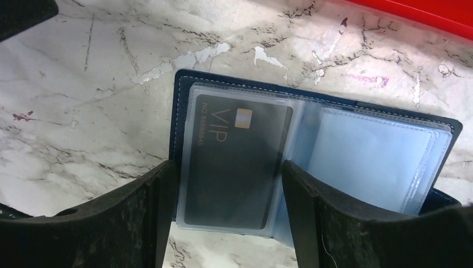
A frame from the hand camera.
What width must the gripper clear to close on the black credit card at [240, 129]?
About 0.053 m
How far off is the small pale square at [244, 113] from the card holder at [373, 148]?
About 0.072 m
